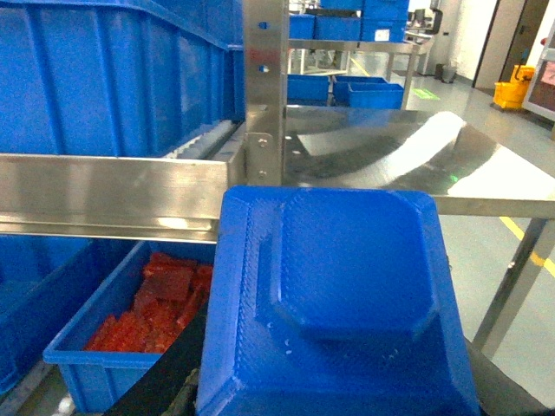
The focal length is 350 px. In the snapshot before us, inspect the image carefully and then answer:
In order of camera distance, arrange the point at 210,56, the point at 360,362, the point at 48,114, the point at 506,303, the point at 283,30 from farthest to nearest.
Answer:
the point at 506,303, the point at 210,56, the point at 283,30, the point at 48,114, the point at 360,362

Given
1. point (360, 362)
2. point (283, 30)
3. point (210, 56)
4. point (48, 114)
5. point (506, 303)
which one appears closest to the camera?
point (360, 362)

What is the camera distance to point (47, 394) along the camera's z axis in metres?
0.73

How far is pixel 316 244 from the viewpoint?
64 millimetres

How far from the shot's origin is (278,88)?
459 mm

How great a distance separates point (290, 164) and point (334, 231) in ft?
2.21

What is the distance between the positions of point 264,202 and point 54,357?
2.449 ft

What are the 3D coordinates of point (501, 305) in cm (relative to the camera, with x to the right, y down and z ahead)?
(48.2, 19.9, 77.5)

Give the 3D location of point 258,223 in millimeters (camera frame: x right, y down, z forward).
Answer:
(-5, 1, 67)

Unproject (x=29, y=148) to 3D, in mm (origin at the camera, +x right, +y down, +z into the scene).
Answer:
(-281, -75, 383)

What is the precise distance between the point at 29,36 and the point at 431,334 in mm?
422

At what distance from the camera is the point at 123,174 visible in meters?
0.38

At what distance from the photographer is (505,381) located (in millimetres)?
69

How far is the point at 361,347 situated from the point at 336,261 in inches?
0.60

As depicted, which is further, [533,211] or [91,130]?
[533,211]

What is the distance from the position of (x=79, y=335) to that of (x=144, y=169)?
52.3cm

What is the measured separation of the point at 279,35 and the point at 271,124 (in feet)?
0.36

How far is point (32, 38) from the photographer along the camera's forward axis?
0.33m

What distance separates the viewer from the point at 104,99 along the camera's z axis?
35.5 cm

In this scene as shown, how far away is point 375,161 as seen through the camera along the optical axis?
0.77 metres

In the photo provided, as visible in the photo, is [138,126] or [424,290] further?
[138,126]

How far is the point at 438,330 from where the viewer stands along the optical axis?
0.06m

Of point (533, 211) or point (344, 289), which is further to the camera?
point (533, 211)
